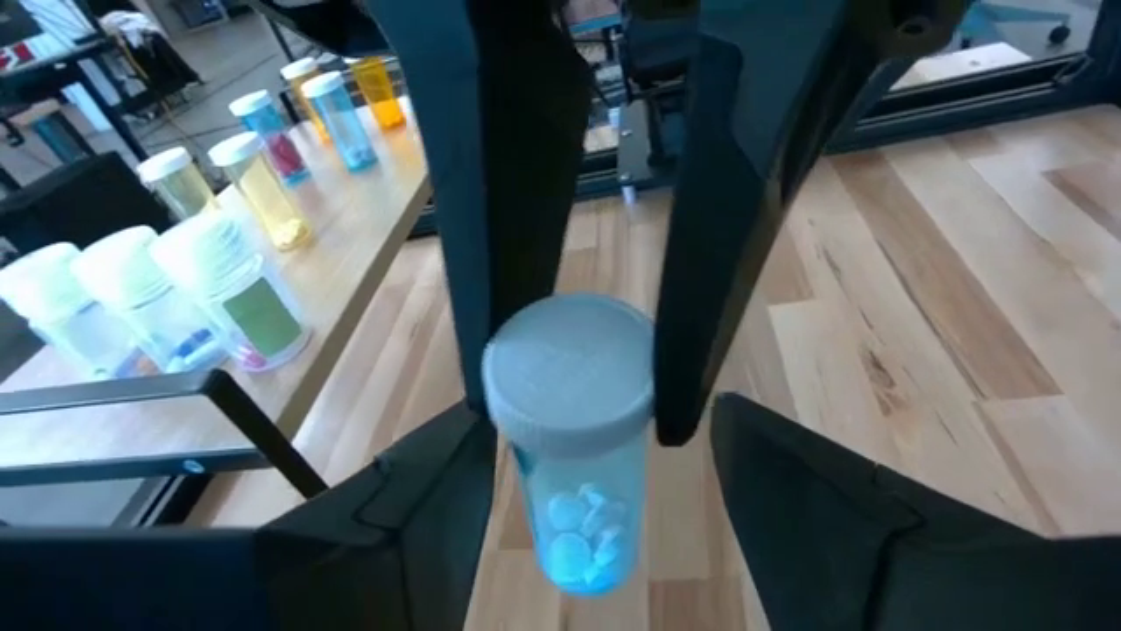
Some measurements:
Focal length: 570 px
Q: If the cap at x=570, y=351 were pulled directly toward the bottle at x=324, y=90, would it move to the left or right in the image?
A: left
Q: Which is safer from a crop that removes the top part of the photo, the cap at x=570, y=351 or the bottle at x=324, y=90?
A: the cap
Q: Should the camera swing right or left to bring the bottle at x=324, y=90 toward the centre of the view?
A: left
